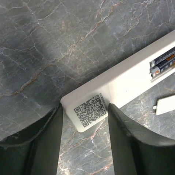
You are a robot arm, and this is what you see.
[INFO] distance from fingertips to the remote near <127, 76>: 1.9 inches
